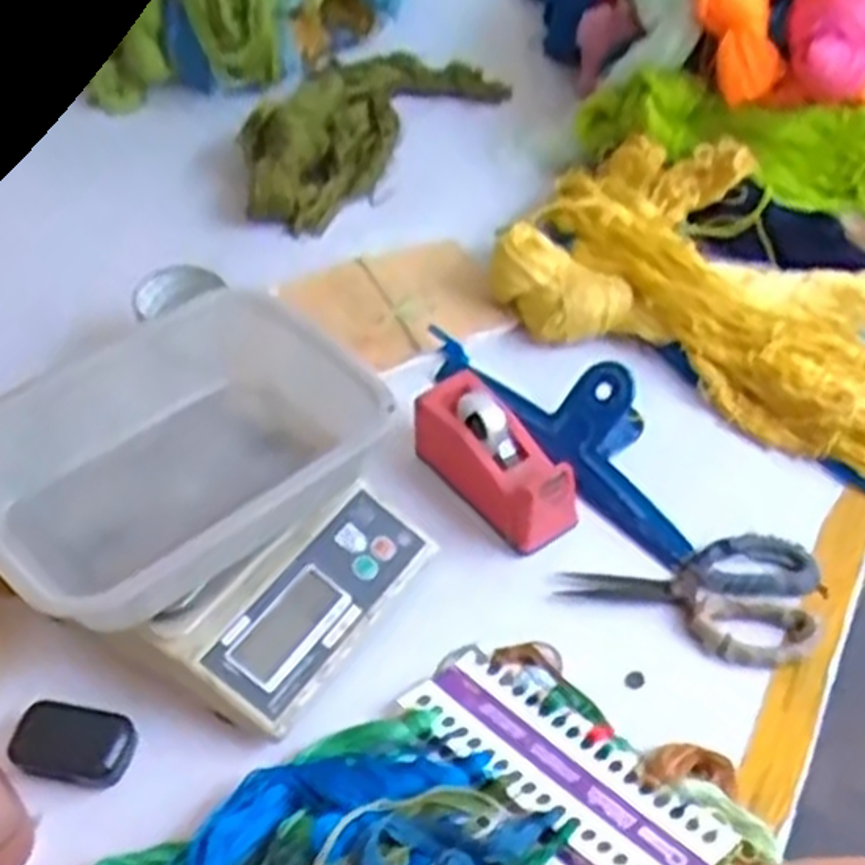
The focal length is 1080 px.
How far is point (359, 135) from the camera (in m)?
1.173
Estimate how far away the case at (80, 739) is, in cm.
73.5
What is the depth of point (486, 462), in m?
0.847
